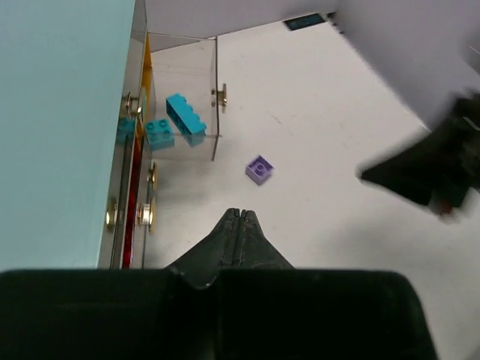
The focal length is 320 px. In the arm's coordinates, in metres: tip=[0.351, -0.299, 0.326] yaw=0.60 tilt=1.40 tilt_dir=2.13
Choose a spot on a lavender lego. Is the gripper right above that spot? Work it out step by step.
Lavender lego: at (259, 170)
Going straight down, the gripper lands at: (198, 306)
Gap right in the picture ≈ 0.078 m
Gap up in the picture ≈ 0.202 m
Picture right, in the arm's axes = (cos(yaw), sin(yaw)) = (cos(0.60), sin(0.60)) = (0.825, 0.565)
Picture up, in the arm's axes = (-sin(yaw), cos(yaw)) = (-0.565, 0.825)
Move = gap right · picture right + gap up · picture up = 0.078 · (0.825, 0.565) + 0.202 · (-0.565, 0.825) = (-0.050, 0.211) m
Target = tip + move = (0.351, -0.299) + (-0.050, 0.211) = (0.301, -0.088) m
Distance to move = √((-0.050)² + 0.211²) = 0.217 m
Lined up (within 0.02 m)? 0.217 ≥ 0.02, so no
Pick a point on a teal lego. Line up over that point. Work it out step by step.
Teal lego: at (158, 131)
Going straight down, the gripper lands at: (198, 306)
Gap right in the picture ≈ -0.072 m
Gap up in the picture ≈ 0.190 m
Picture right, in the arm's axes = (cos(yaw), sin(yaw)) = (cos(0.60), sin(0.60)) = (0.825, 0.565)
Picture up, in the arm's axes = (-sin(yaw), cos(yaw)) = (-0.565, 0.825)
Move = gap right · picture right + gap up · picture up = -0.072 · (0.825, 0.565) + 0.190 · (-0.565, 0.825) = (-0.167, 0.116) m
Target = tip + move = (0.351, -0.299) + (-0.167, 0.116) = (0.184, -0.183) m
Distance to move = √((-0.167)² + 0.116²) = 0.203 m
Already lined up (within 0.02 m)? 0.203 ≥ 0.02, so no
